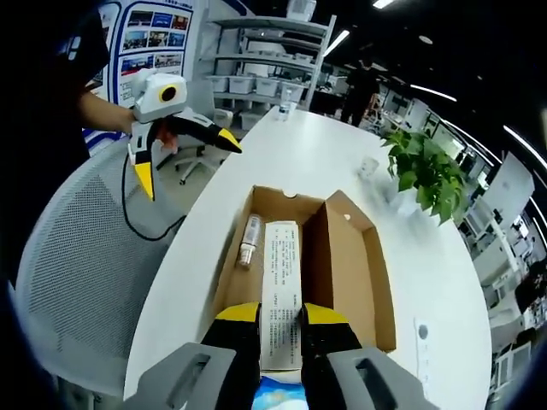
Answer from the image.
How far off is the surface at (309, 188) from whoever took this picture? 543mm
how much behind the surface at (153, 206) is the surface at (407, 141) 167mm
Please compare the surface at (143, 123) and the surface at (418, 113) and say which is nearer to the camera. The surface at (143, 123)
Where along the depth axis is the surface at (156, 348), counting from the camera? 182mm
